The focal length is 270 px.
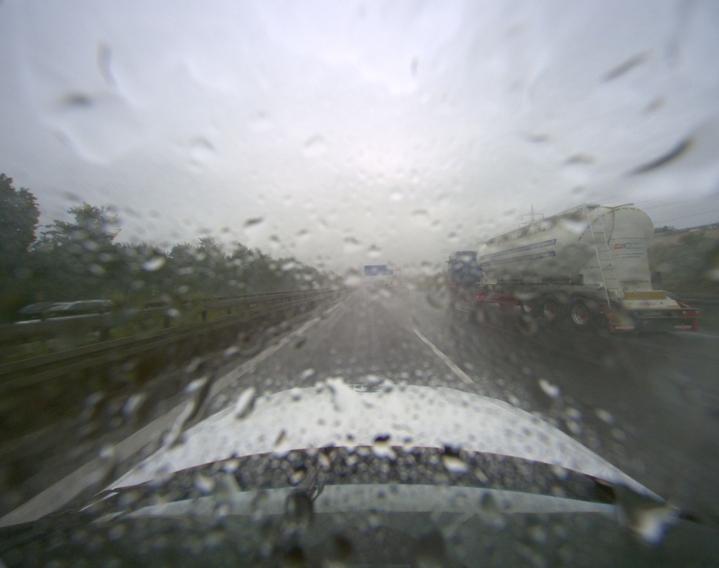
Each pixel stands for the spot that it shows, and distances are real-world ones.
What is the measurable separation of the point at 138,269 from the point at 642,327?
45.9 metres

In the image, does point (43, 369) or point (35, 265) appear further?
point (35, 265)

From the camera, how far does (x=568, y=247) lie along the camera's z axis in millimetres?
8390

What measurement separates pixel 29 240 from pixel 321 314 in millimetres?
28976

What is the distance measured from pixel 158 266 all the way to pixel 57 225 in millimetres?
10071

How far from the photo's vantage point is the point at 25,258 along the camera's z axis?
23.4m

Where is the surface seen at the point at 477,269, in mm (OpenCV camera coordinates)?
(7598, -826, 18125)

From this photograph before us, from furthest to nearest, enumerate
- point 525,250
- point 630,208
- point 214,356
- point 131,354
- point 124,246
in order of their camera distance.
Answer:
1. point 124,246
2. point 525,250
3. point 630,208
4. point 214,356
5. point 131,354

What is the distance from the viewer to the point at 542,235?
9.84m

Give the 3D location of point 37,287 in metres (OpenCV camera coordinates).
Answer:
(-28.65, 0.41, 23.52)

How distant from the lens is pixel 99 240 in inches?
1211

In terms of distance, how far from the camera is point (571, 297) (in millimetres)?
8076

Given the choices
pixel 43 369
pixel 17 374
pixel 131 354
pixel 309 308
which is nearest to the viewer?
pixel 17 374

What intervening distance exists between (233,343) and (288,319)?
4.96 metres

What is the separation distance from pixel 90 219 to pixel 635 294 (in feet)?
150

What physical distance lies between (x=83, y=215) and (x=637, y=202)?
46.9 m

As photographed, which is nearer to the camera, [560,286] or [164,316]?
[164,316]

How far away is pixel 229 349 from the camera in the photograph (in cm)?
680

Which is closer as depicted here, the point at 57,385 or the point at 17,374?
the point at 17,374

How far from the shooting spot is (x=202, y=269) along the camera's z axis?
4880 centimetres

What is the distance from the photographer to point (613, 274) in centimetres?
739

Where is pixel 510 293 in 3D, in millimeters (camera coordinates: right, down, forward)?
(6682, 520, 12325)

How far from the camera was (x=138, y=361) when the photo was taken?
4.70 metres
